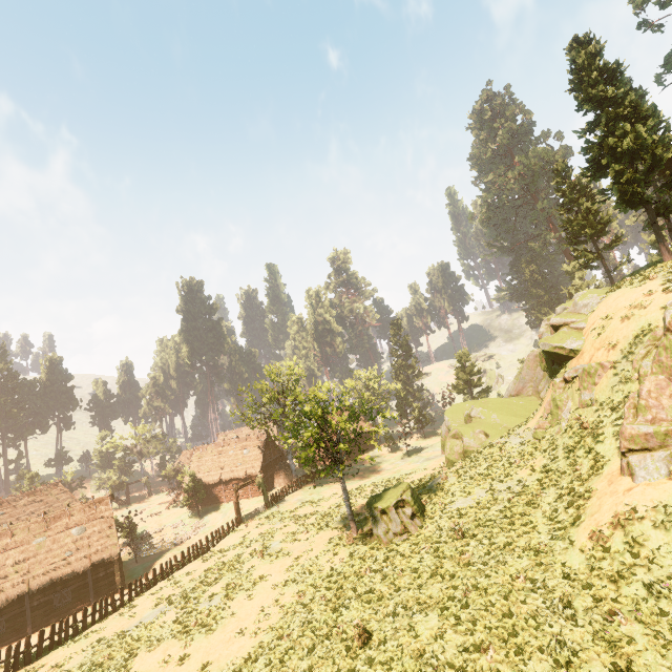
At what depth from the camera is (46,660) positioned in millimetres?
18656

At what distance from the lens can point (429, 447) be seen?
4569 centimetres

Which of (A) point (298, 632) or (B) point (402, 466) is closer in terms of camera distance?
(A) point (298, 632)

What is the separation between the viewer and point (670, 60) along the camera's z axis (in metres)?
37.9

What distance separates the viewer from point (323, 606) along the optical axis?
16.5 m

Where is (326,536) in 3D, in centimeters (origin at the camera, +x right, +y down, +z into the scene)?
(-75, 1499, 2517)

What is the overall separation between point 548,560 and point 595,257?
33.7m

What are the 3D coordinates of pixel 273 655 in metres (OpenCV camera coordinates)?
(-2.72, 13.92, 14.62)

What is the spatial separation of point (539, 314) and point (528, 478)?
191 feet

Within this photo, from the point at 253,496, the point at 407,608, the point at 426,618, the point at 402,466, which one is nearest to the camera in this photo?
the point at 426,618

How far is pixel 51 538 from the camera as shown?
2978cm

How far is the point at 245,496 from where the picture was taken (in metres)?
46.7

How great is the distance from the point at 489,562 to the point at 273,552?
1704 centimetres

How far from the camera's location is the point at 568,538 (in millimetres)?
12523

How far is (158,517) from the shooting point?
158 ft

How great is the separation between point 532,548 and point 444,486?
32.4 ft

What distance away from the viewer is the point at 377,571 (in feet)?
56.4

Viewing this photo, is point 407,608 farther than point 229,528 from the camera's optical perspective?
No

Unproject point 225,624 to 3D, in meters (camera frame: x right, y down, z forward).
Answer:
(-6.10, 15.88, 18.52)

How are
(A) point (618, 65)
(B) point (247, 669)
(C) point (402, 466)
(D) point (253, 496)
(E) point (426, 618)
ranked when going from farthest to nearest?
1. (D) point (253, 496)
2. (C) point (402, 466)
3. (A) point (618, 65)
4. (B) point (247, 669)
5. (E) point (426, 618)

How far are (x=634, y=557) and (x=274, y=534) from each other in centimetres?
2535

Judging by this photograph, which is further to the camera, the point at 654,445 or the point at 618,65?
the point at 618,65

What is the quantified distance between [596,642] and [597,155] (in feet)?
87.6
